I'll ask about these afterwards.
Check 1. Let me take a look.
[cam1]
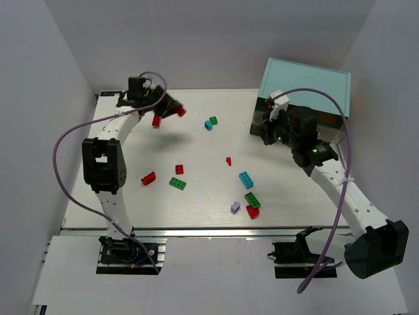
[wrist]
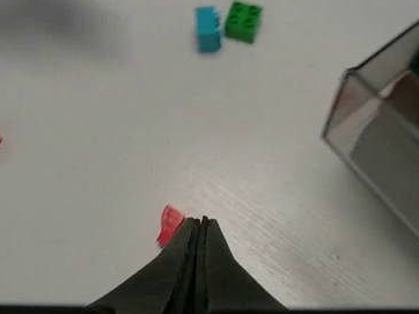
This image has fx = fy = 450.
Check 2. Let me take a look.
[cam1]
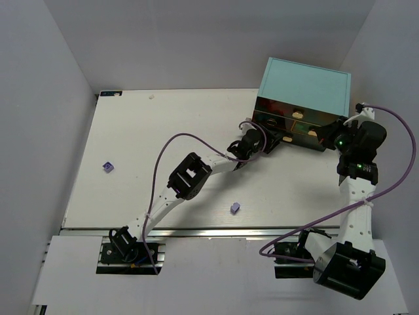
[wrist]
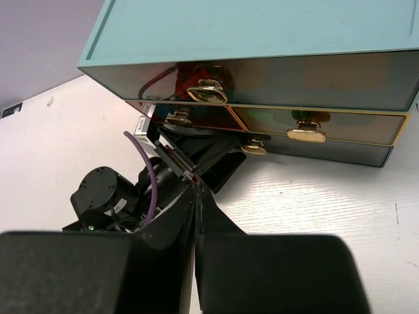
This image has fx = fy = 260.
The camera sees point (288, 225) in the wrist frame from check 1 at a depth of 15.6 inches.
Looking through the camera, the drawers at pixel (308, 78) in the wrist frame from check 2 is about 7.8 inches away.
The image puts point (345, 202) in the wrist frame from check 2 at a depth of 13.3 inches.
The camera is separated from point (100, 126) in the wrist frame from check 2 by 24.2 inches.
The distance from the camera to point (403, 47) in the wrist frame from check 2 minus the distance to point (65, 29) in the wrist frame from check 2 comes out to -17.3 inches.
